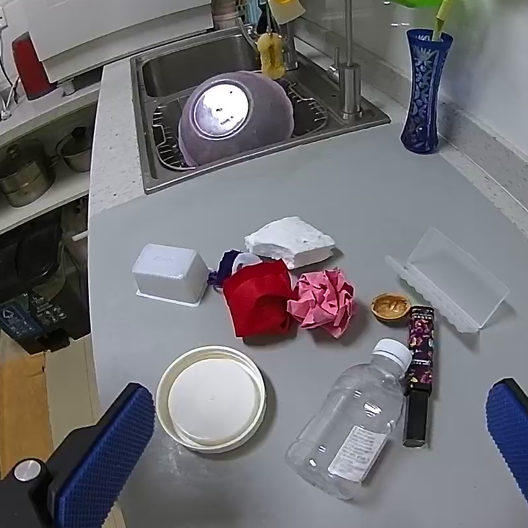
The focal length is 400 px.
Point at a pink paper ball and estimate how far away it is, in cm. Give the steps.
Location: (323, 302)
Endpoints: (296, 288), (353, 312)
Size in pixels = sqrt((353 - 296)^2 + (312 - 288)^2) = 62 px
True size: about 5.7 cm
Depth = focal length * true size / size in pixels = 400 * 5.7 / 62 = 36.8 cm
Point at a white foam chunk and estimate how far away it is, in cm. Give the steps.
Location: (290, 240)
Endpoints: (259, 229), (329, 256)
Size in pixels = sqrt((329 - 259)^2 + (256 - 229)^2) = 75 px
True size: about 8.0 cm
Depth = focal length * true size / size in pixels = 400 * 8.0 / 75 = 42.7 cm
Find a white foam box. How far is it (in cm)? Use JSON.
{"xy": [169, 273], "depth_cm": 37.6}
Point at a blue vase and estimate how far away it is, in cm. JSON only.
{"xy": [423, 91], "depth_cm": 47.9}
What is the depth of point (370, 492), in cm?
27.3
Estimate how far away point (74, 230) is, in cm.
138.3
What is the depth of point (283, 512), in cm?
26.5
